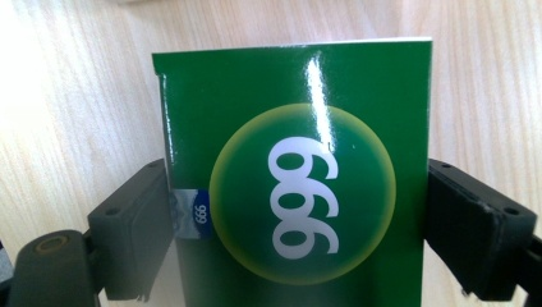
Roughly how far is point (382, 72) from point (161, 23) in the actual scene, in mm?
About 124 millimeters, straight-line.
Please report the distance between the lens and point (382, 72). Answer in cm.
Its depth is about 6.9 centimeters.
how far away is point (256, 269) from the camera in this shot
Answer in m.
I'd estimate 0.080 meters.
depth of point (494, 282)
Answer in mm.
Maybe 65 millimeters.
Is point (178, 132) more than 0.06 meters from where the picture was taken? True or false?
true
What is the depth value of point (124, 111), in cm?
15.4 centimeters, roughly.
